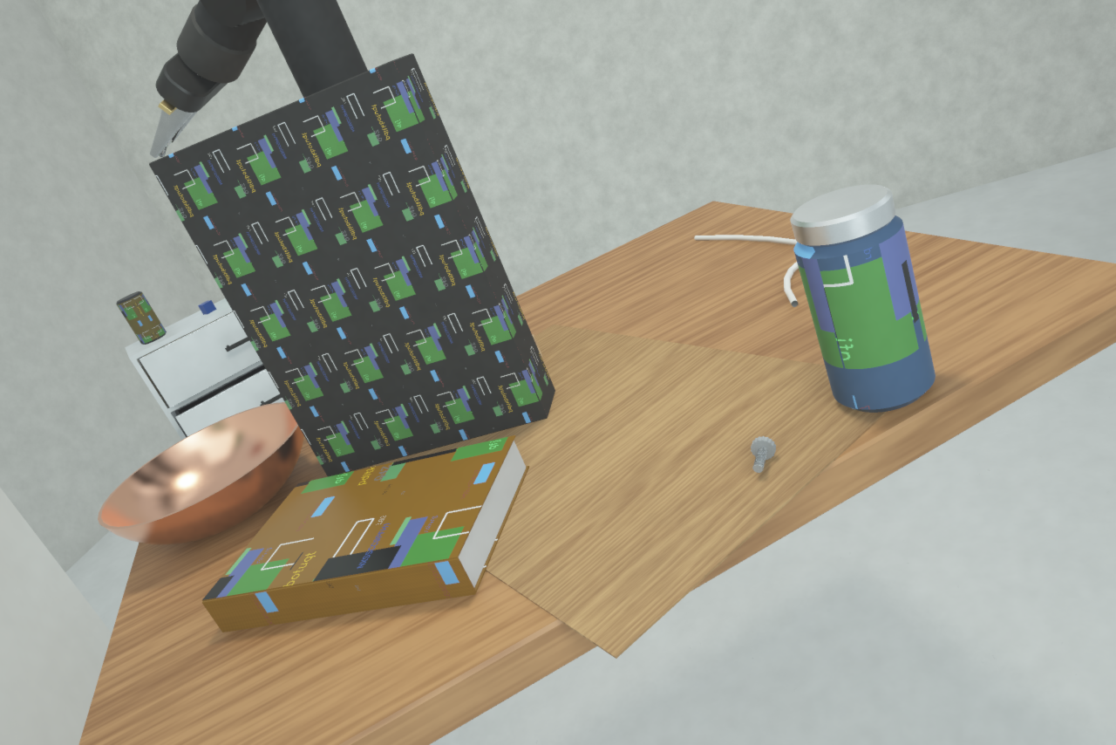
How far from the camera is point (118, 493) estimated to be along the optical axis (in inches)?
28.54

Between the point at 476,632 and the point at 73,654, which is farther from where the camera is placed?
the point at 73,654

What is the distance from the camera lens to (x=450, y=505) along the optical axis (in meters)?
0.527

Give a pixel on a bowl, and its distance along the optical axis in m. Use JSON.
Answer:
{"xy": [206, 475], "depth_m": 0.778}

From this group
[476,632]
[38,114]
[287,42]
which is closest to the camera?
[476,632]

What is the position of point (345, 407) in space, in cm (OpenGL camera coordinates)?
(-17.4, -2.9, -67.4)

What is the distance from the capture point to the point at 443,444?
2.220 ft

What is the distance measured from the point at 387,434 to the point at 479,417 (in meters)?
0.082

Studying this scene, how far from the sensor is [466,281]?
1.996 feet

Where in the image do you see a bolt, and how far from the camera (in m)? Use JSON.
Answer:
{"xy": [762, 452], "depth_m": 0.483}

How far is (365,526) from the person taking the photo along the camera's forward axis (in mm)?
544

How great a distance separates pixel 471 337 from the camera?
0.629m

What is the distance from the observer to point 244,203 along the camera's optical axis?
1.983ft

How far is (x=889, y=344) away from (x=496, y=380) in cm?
29.6

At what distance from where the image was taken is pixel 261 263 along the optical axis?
62.5cm

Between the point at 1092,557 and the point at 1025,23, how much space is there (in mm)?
2199

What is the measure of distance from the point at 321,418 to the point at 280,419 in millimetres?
115

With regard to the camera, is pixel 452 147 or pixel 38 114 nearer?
pixel 452 147

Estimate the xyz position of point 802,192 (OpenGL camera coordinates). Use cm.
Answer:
(97.3, 71.6, -327.0)
